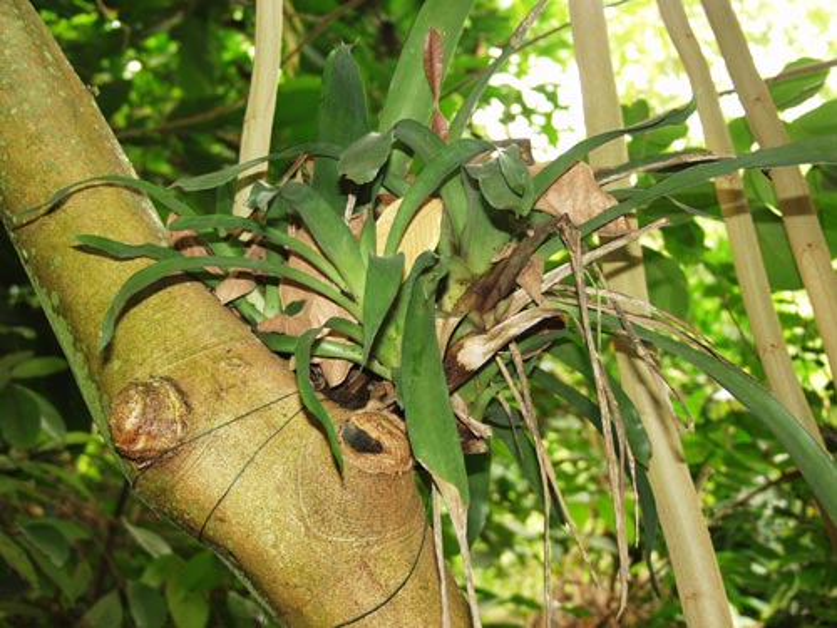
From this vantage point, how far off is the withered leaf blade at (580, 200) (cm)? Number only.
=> 125.4
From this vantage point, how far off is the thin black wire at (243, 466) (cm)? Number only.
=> 117.4
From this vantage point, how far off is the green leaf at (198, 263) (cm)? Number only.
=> 121.4
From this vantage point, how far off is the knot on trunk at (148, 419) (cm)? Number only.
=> 117.1
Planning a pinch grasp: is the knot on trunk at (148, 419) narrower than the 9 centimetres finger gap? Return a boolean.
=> True
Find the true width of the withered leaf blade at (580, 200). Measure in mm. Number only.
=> 48
